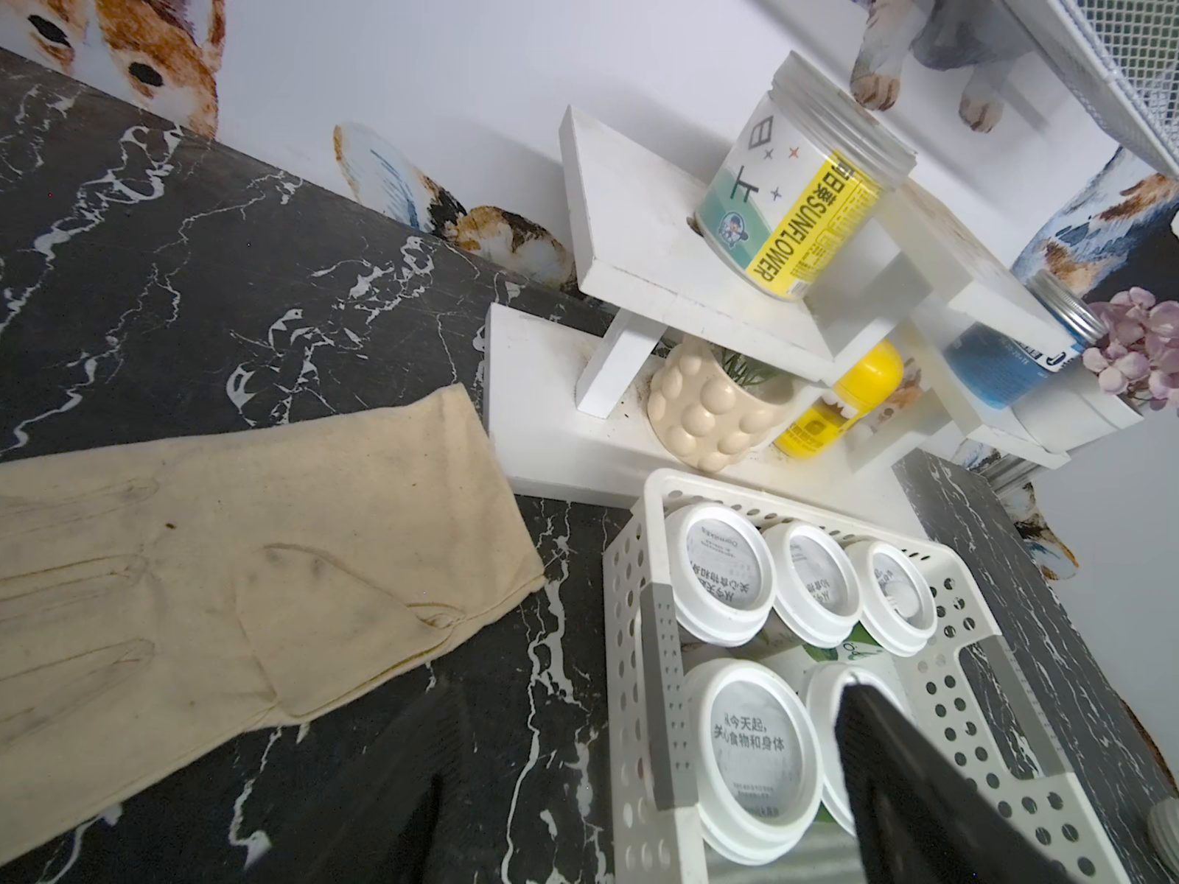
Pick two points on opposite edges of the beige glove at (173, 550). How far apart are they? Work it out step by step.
True span ≈ 12.6 cm
Edge pixels: (123, 445), (259, 728)
Apparent span = √((259 − 123)² + (728 − 445)²) = 314 px
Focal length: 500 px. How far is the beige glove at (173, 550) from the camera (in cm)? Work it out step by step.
Distance from the camera = focal length × true span / apparent span = 500 × 12.6 / 314 = 20.1 cm
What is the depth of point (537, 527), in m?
0.299
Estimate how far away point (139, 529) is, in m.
0.191
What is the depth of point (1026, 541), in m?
0.756
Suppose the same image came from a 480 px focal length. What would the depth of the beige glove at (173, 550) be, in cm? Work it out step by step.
Distance from the camera = focal length × true span / apparent span = 480 × 12.6 / 314 = 19.3 cm
